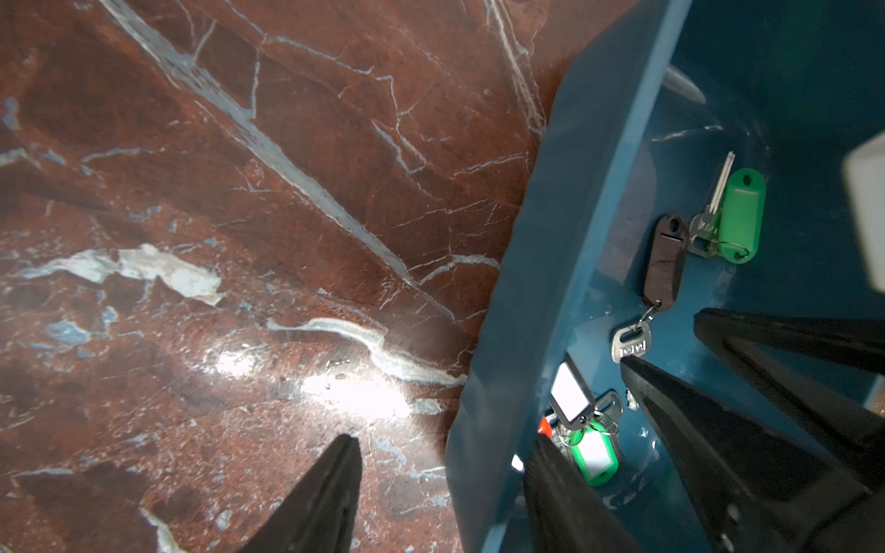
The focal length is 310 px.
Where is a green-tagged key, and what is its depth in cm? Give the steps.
Location: (742, 208)
Opposite edges: (721, 212), (762, 218)
Size in pixels = √((762 − 721)² + (218 − 212)²) = 41 px
Physical size ≈ 2.2 cm
Depth = focal length × physical size / size in pixels = 310 × 2.2 / 41 = 16.6 cm
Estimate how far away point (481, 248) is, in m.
0.140
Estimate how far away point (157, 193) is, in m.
0.105
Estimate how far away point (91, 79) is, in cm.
9.5
